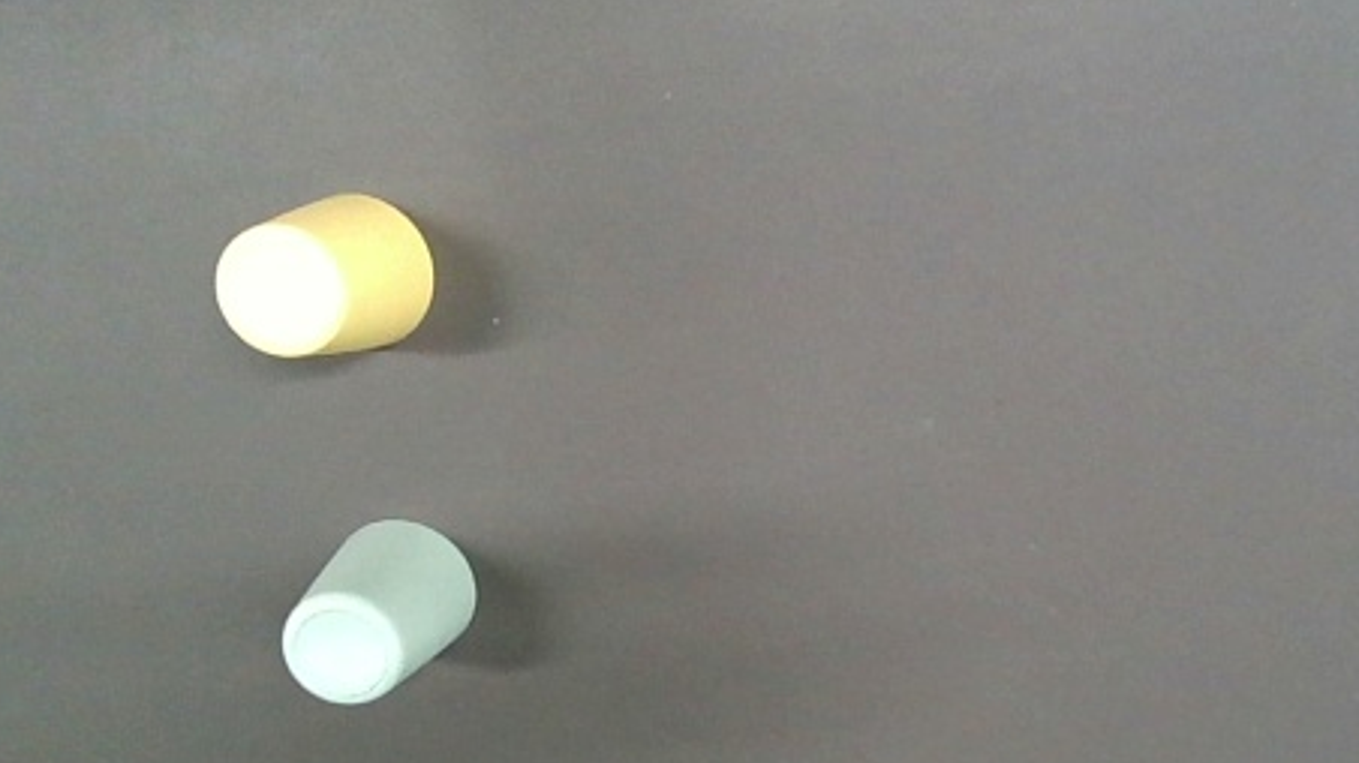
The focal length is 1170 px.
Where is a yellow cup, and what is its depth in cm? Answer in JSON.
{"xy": [326, 280], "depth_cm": 49.0}
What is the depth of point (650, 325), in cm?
58.1
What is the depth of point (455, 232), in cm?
56.8
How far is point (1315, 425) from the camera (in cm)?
59.5
